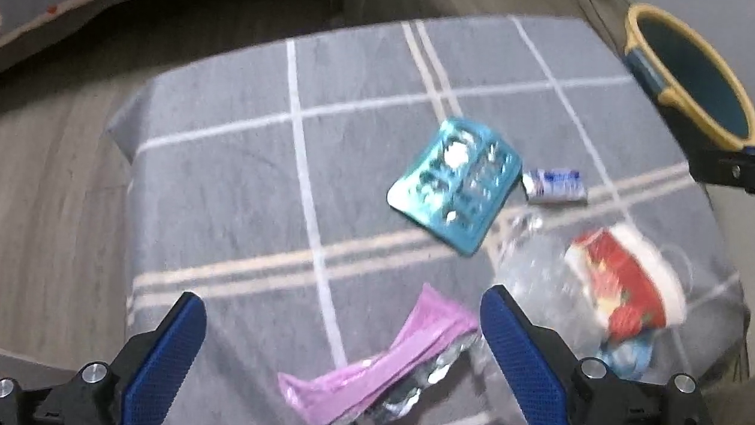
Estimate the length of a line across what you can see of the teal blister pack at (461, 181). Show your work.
Physical span ≈ 6.9 cm
Endpoints: (420, 154), (500, 207)
Span in pixels = √((500 - 420)² + (207 - 154)²) = 96 px
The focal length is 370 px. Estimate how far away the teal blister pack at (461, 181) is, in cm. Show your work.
Depth = focal length · physical span / span in pixels = 370 · 6.9 / 96 = 26.6 cm
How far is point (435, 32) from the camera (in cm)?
34.0
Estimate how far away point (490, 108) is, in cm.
29.2
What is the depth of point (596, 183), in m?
0.253
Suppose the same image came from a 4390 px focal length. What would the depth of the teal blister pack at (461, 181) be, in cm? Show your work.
Depth = focal length · physical span / span in pixels = 4390 · 6.9 / 96 = 315.5 cm
